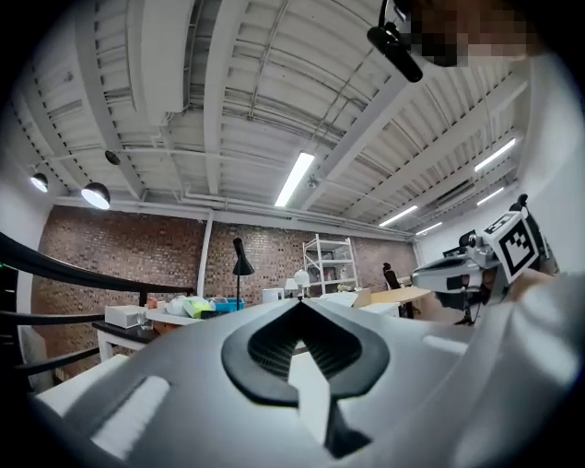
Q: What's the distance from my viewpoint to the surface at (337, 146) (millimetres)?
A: 1904
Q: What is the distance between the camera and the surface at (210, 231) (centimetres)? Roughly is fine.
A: 250
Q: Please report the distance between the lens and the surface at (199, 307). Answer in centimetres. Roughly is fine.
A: 54
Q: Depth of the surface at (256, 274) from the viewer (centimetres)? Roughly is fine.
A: 267
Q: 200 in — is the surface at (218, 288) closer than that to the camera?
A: yep
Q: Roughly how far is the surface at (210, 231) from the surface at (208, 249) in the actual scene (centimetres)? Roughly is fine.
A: 34
